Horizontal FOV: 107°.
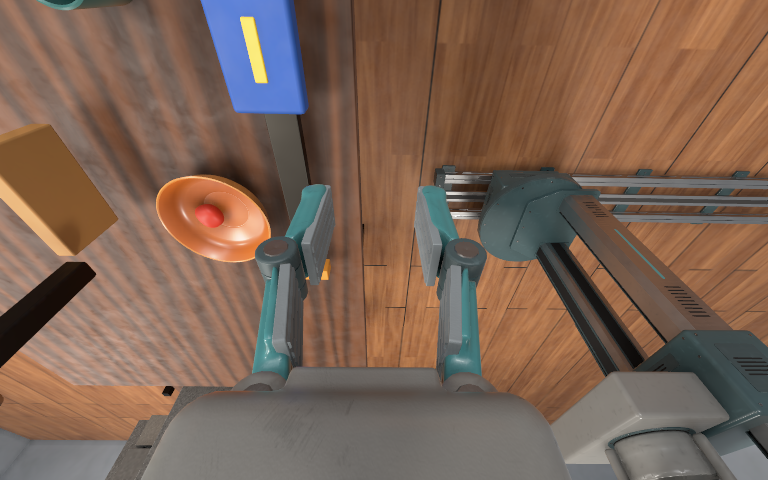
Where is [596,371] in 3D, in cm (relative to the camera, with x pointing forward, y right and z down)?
(258.3, 192.7, 119.3)

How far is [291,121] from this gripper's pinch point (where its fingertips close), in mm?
322

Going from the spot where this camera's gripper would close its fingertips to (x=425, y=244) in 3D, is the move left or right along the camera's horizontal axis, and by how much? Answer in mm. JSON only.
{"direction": "right", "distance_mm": 22}

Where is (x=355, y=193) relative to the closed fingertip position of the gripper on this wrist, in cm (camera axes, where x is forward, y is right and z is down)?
(36.3, -4.5, -7.3)

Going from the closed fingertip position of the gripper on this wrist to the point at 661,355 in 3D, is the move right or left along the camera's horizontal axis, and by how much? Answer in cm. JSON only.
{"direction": "right", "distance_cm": 65.6}

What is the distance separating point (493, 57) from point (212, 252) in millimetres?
1090

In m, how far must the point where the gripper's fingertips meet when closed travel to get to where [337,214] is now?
0.402

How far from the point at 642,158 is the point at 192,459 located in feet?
5.689

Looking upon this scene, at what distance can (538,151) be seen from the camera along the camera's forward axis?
4.064 ft

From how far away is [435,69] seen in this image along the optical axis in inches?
40.85

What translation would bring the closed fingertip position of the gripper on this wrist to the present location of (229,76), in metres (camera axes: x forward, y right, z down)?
(0.186, -0.170, -0.176)

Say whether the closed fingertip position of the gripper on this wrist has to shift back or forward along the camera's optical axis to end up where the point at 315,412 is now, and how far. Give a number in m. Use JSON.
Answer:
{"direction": "back", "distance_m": 0.086}

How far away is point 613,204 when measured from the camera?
141.6 cm

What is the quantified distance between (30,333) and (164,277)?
32.3cm

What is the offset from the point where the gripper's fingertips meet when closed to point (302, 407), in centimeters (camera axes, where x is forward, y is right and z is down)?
(-8.5, -1.0, 3.9)

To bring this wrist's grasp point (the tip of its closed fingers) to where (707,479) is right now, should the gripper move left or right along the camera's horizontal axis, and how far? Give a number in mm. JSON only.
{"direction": "right", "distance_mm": 622}

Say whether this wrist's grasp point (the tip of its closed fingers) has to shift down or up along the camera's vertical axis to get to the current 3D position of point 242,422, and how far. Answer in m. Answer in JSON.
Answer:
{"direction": "down", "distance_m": 0.040}

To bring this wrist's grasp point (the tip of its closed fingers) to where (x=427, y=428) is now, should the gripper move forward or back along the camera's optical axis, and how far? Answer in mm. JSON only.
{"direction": "back", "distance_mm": 88}

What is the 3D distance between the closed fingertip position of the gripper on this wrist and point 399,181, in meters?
1.229

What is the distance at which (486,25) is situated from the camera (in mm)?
954
